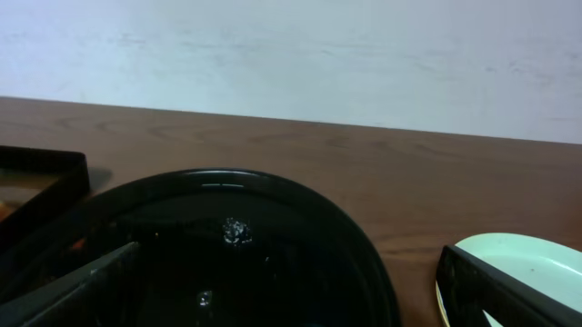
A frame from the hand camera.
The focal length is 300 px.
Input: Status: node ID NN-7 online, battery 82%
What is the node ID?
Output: NN-7
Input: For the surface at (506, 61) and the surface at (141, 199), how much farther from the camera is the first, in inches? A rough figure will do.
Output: 6 in
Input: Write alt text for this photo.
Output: A large round black object and a pale green-rimmed dish on a brown wooden surface, with a white wall behind.
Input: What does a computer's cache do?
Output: It keeps often-used data close at hand so it can be reached faster.
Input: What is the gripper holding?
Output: Nothing that can be seen
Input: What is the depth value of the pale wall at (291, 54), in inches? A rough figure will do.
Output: 22 in
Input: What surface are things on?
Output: They are on a brown wooden surface.
